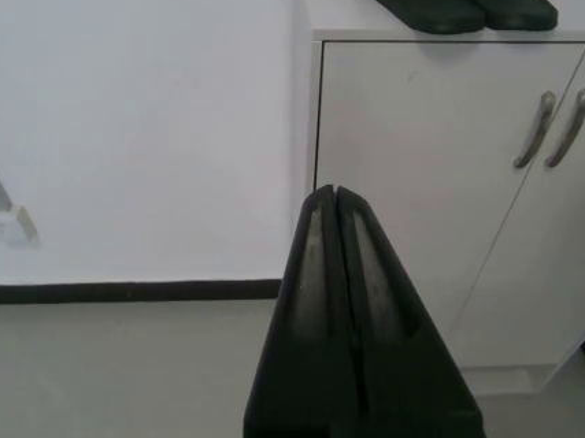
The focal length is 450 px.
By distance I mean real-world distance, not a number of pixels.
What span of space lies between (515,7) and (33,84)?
520mm

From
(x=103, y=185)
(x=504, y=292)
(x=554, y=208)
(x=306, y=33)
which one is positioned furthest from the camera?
(x=103, y=185)

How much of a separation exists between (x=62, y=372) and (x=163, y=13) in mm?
582

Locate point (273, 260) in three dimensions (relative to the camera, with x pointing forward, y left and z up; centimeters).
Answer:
(76.9, 3.4, -7.1)

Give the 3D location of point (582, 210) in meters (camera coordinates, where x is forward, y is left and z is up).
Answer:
(0.435, -0.286, 0.009)

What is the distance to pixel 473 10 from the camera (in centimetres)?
29.6

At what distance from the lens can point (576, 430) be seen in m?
0.683

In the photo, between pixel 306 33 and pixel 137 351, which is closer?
pixel 306 33

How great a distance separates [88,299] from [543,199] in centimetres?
73.5

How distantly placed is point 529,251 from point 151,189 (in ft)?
1.632

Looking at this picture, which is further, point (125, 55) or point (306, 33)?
point (125, 55)

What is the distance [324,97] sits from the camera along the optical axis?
1.076ft

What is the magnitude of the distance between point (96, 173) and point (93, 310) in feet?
0.981

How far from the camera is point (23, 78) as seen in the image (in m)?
0.534

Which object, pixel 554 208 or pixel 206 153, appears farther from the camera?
pixel 206 153

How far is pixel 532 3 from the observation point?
0.308 metres

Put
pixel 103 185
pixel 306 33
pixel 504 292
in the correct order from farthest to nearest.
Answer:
pixel 103 185 → pixel 504 292 → pixel 306 33

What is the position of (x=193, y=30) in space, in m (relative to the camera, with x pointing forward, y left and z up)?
(0.507, 0.112, 0.213)

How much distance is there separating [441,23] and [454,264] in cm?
26.9

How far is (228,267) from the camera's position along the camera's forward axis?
0.777 meters

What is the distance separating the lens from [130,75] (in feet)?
1.762

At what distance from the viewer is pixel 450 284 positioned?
498 mm

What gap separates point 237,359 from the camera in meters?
0.750
